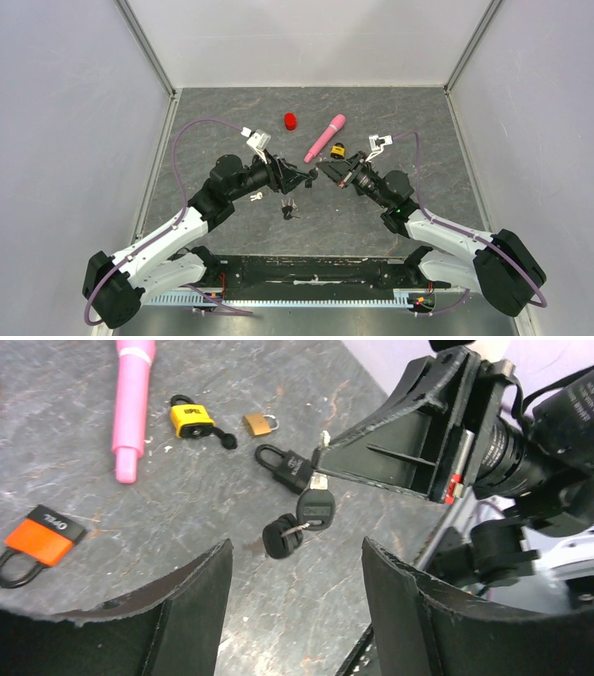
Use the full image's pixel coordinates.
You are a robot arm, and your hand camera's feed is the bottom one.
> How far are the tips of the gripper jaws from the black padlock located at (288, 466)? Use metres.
roughly 0.293 meters
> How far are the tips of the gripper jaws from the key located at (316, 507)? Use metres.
roughly 0.054 meters
